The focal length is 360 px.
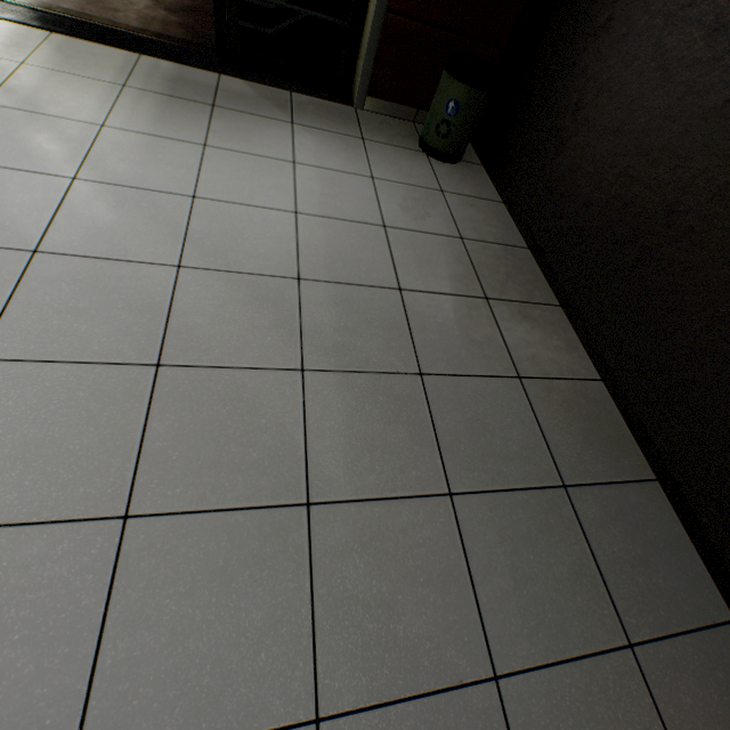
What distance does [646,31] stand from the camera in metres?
1.79

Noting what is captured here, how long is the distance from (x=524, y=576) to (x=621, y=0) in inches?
112

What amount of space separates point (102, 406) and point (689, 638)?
2073 mm

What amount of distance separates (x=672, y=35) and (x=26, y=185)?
2.97 m

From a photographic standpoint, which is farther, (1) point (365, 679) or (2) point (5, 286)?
(2) point (5, 286)

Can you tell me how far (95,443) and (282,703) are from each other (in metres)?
0.86

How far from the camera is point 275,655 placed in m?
0.92

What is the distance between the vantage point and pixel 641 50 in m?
1.81

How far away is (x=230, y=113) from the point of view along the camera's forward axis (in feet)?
7.72

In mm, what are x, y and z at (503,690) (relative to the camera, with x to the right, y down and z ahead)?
(383, 899, 1008)

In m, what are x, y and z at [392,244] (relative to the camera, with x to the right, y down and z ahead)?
(0.15, -0.67, 2.02)

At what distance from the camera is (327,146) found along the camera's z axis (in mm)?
2439

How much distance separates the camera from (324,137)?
250 cm

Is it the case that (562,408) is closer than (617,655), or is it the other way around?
(617,655)

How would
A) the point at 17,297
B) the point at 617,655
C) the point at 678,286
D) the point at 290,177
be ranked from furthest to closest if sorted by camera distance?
the point at 290,177
the point at 678,286
the point at 17,297
the point at 617,655

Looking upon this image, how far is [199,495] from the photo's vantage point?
1.08m

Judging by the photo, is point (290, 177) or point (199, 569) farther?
point (290, 177)

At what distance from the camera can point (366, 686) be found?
0.94m

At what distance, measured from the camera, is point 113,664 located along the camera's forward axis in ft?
2.76

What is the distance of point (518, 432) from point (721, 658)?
0.94 meters

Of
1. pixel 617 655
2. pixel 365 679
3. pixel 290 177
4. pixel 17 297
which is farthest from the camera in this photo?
pixel 290 177

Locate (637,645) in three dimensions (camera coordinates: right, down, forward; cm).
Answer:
(87, 90, 117)

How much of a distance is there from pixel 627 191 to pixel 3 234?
2.79m
